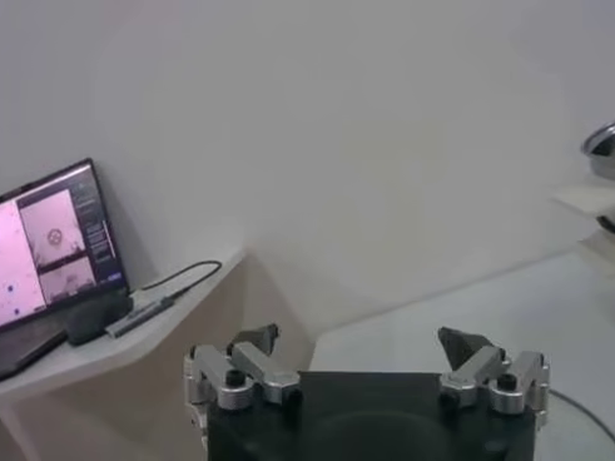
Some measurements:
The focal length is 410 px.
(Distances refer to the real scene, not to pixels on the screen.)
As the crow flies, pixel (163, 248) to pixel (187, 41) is 0.362 m.
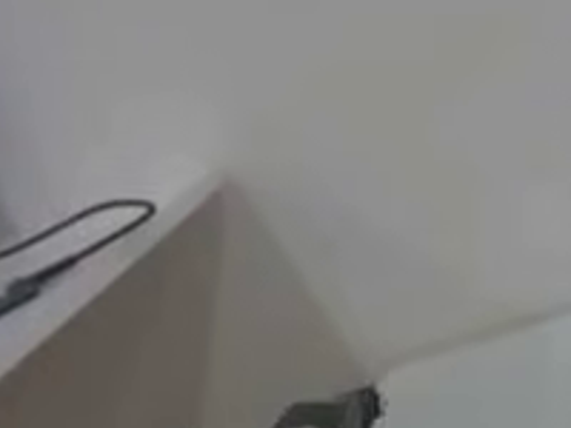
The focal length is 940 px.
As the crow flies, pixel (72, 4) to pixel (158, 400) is 0.337 m.
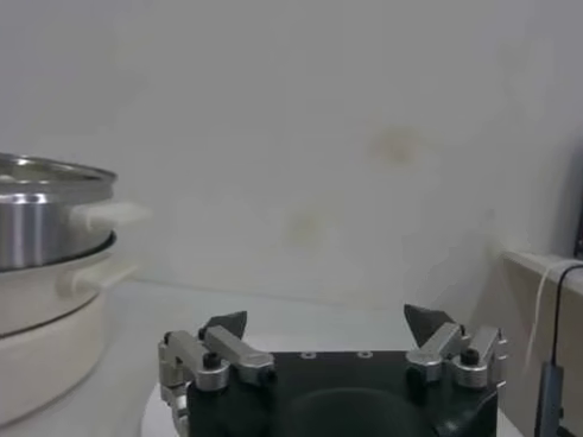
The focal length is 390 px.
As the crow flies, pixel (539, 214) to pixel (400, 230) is 0.278 m.
